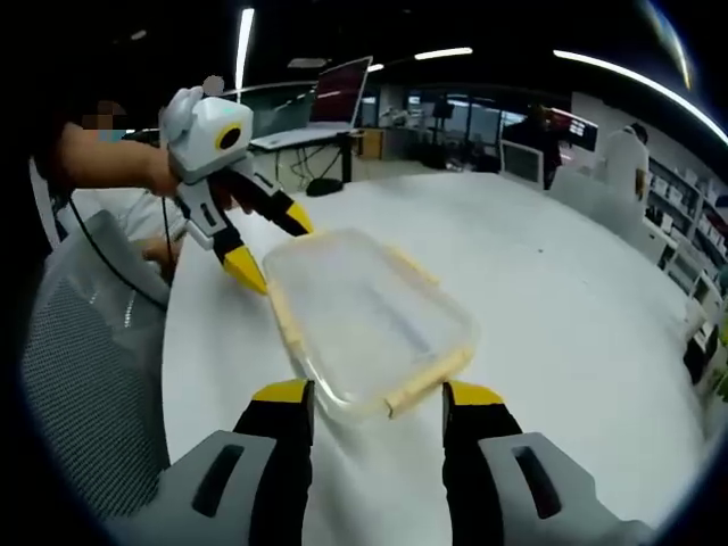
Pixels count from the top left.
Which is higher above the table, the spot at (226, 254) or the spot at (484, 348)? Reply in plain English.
The spot at (226, 254) is higher.

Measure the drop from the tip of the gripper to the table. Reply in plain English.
I'd estimate 2.4 in.

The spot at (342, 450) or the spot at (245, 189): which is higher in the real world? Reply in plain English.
The spot at (245, 189) is higher.

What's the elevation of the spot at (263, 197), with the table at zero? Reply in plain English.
Its height is 4.4 in.

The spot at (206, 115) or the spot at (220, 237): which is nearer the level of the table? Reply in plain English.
The spot at (220, 237) is lower.

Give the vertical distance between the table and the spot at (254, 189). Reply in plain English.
Its height is 4.8 in.

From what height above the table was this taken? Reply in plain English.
The camera is at 7.2 in.

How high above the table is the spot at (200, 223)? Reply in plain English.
Its height is 4.6 in.

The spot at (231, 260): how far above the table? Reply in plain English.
It's 3.4 in up.

